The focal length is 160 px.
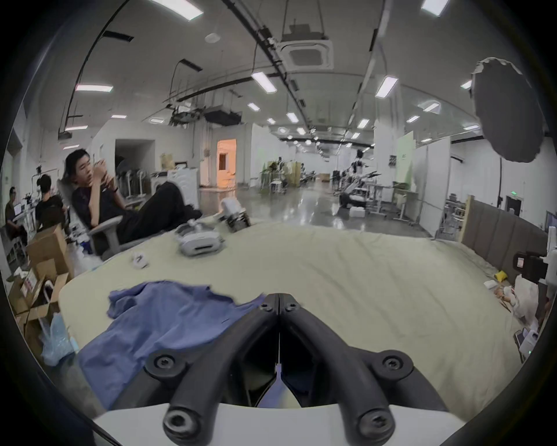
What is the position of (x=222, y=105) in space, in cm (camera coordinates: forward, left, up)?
(502.8, 215.6, 452.7)

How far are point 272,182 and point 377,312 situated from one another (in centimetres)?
548.4

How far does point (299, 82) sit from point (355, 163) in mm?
4466

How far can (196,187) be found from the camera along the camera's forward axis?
7.826 ft

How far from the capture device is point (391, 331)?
275mm

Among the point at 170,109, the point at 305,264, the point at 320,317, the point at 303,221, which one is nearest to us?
the point at 320,317

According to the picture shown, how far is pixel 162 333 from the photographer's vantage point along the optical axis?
237mm

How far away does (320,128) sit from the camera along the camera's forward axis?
6.644 meters

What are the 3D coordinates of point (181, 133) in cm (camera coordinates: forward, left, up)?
(578.4, 431.9, 400.8)

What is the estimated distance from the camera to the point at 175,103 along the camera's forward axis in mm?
4195

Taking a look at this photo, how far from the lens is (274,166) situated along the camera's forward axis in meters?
6.020

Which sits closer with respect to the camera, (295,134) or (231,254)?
(231,254)

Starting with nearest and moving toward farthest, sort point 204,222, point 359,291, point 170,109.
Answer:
point 359,291 → point 204,222 → point 170,109

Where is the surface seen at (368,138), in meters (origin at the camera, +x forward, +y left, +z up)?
(5.880, -3.912, 3.687)

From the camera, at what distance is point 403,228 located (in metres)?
2.614

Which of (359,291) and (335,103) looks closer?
(359,291)

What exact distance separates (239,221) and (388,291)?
81.2 centimetres

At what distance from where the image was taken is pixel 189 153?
6.384 metres

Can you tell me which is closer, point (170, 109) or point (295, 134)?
point (170, 109)

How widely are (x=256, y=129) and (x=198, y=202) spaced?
530.3cm

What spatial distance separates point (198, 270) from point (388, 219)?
3.758 m

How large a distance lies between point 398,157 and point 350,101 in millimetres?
3860

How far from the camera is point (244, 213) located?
0.972 metres
